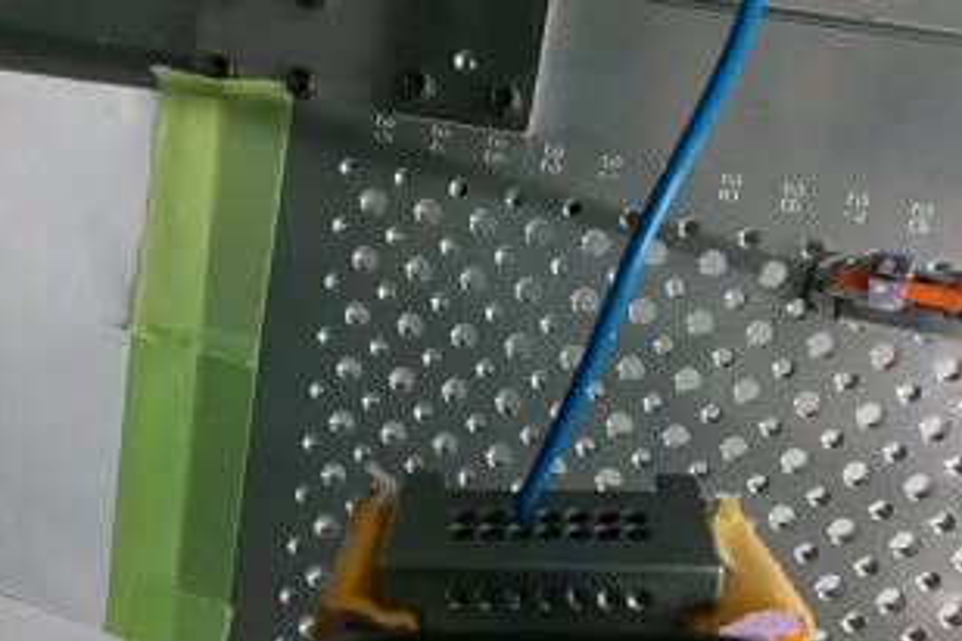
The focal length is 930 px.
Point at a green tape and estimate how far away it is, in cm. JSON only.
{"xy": [222, 119], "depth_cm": 33.4}
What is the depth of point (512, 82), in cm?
31.1
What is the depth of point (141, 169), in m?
0.343
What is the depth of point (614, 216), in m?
0.316
